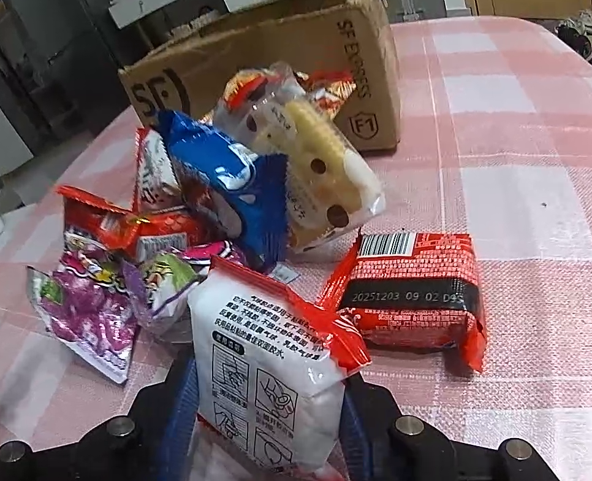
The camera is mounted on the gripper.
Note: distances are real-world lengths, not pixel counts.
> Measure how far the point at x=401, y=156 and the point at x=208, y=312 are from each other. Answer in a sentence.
The distance is about 21.2 cm.
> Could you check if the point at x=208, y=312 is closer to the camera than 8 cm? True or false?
false
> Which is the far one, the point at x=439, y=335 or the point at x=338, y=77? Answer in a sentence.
The point at x=338, y=77, it's more distant.
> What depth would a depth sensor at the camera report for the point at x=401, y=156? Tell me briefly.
Depth: 27.2 cm.
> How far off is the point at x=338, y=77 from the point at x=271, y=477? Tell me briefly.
Estimated: 23.2 cm.
